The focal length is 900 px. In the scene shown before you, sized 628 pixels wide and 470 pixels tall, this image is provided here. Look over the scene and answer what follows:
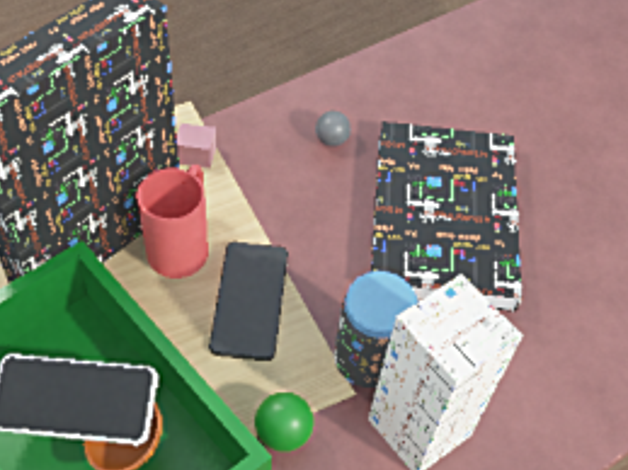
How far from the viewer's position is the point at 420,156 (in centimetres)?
106.7

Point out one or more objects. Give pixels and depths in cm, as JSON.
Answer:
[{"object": "ball", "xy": [284, 422], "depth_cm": 82.5}, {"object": "book", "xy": [447, 211], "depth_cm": 102.0}, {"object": "box", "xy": [69, 129], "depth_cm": 80.2}, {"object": "jar", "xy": [369, 325], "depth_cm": 82.1}]

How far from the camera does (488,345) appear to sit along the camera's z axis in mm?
720

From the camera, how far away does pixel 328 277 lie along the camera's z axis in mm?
989

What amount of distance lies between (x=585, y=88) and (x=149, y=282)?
0.630m

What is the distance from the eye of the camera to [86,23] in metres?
0.783

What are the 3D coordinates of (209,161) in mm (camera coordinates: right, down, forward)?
(-123, -87, 1057)

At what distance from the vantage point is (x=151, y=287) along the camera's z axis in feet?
3.168

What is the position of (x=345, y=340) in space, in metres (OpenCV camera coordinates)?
(0.030, 0.102, 0.860)

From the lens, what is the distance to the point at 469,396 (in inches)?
29.92

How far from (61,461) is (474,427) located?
0.397 m

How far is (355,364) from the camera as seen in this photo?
0.875 metres

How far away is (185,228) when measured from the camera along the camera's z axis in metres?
0.907

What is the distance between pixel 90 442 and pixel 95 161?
0.265m

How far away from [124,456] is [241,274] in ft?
0.798
